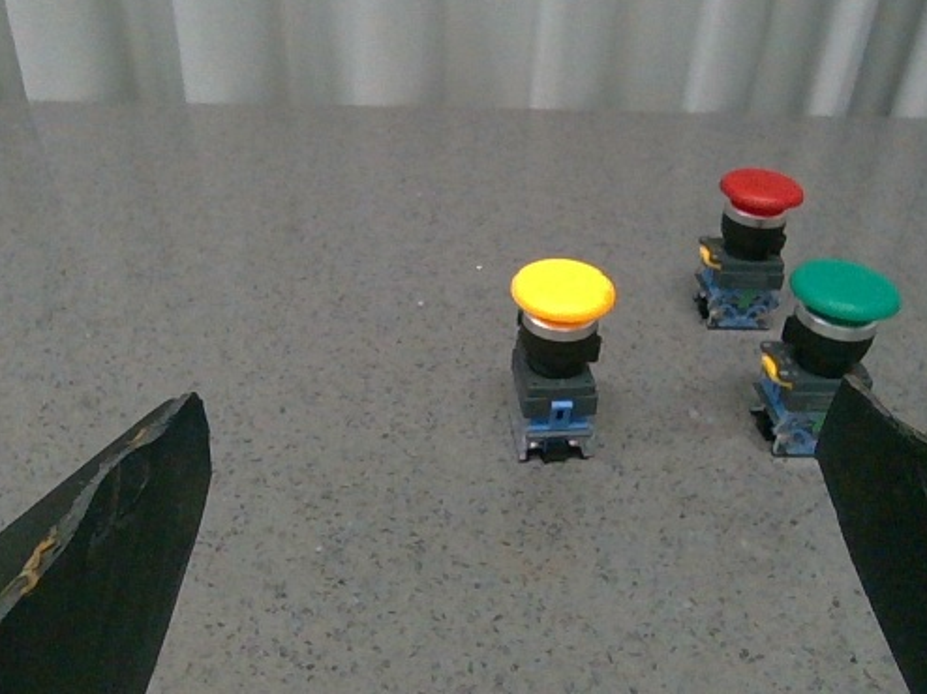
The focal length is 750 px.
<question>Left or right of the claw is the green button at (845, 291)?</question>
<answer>right</answer>
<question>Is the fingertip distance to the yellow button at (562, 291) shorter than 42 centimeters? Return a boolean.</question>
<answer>true</answer>
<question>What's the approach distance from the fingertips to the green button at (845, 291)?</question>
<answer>0.157 meters</answer>
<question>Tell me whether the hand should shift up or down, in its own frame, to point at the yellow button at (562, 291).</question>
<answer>down</answer>
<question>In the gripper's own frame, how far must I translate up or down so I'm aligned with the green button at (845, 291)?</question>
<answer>0.082 meters down</answer>
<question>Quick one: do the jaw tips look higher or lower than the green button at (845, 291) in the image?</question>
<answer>lower</answer>
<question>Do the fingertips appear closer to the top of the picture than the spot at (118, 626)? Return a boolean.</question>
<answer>true</answer>
